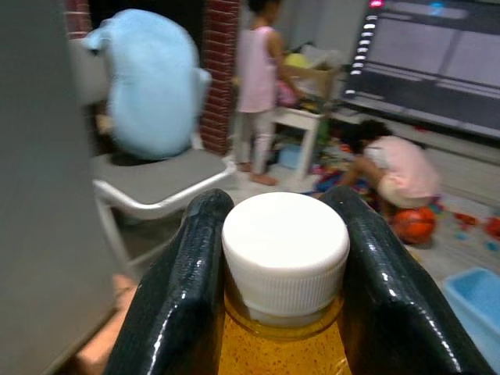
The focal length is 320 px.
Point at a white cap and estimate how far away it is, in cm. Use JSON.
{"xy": [285, 241], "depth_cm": 6.5}
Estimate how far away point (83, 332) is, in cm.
66.3
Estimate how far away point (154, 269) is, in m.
0.067
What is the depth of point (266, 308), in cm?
6.6
